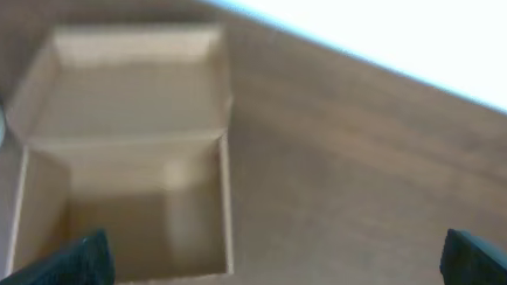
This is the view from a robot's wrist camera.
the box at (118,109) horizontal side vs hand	Left
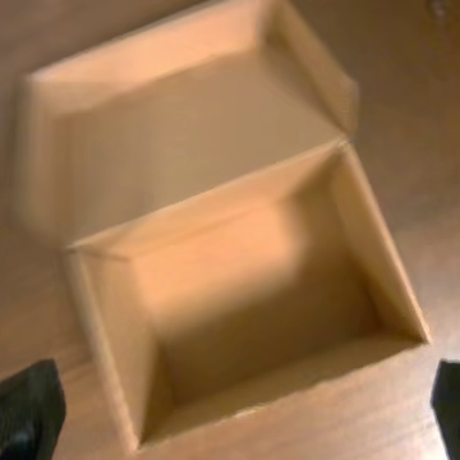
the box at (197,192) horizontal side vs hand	Left
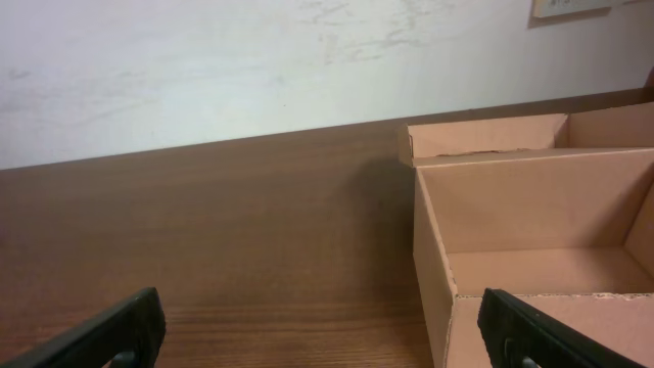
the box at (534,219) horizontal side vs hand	Right
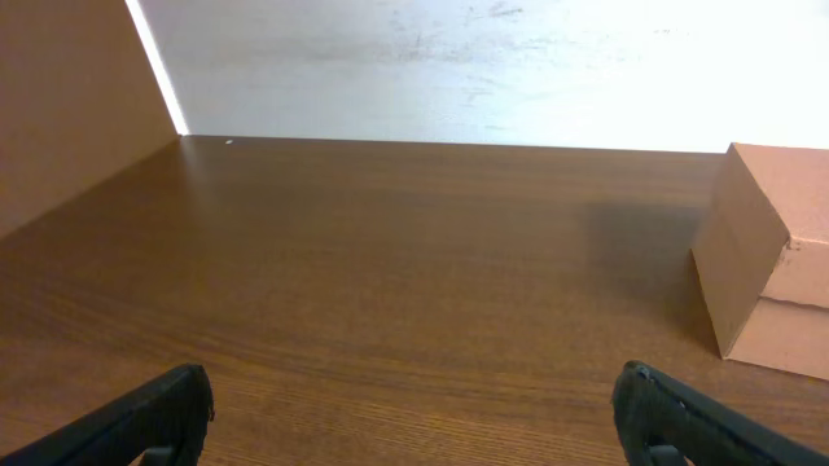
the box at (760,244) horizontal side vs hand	Right
